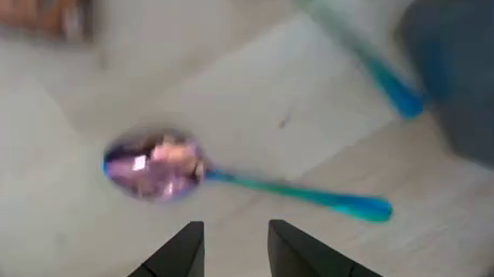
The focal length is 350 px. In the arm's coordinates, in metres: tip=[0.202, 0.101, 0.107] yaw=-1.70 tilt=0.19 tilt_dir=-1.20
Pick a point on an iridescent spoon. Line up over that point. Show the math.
Iridescent spoon: at (156, 166)
Spot straight below the gripper: (187, 154)
Error right in the image ≈ -0.020 m
Error up in the image ≈ -0.007 m
Image right, in the arm's axes = (cos(yaw), sin(yaw)) = (cos(-1.70), sin(-1.70)) = (-0.129, -0.992)
Image up, in the arm's axes = (-sin(yaw), cos(yaw)) = (0.992, -0.129)
Move = error right × image right + error up × image up = -0.020 × (-0.129, -0.992) + (-0.007) × (0.992, -0.129) = (-0.004, 0.021) m
Target = tip + move = (0.202, 0.101) + (-0.004, 0.021) = (0.198, 0.122) m
Distance to move = √((-0.004)² + 0.021²) = 0.021 m
Lined up to begin with (within 0.02 m)? 0.021 ≥ 0.02, so no
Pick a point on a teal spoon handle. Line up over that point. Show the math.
Teal spoon handle: at (367, 208)
Spot straight below the gripper: (187, 154)
Error right in the image ≈ 0.128 m
Error up in the image ≈ -0.043 m
Image right, in the arm's axes = (cos(yaw), sin(yaw)) = (cos(-1.70), sin(-1.70)) = (-0.129, -0.992)
Image up, in the arm's axes = (-sin(yaw), cos(yaw)) = (0.992, -0.129)
Move = error right × image right + error up × image up = 0.128 × (-0.129, -0.992) + (-0.043) × (0.992, -0.129) = (-0.059, -0.121) m
Target = tip + move = (0.202, 0.101) + (-0.059, -0.121) = (0.143, -0.020) m
Distance to move = √((-0.059)² + (-0.121)²) = 0.135 m
Lined up to begin with (within 0.02 m)? 0.135 ≥ 0.02, so no
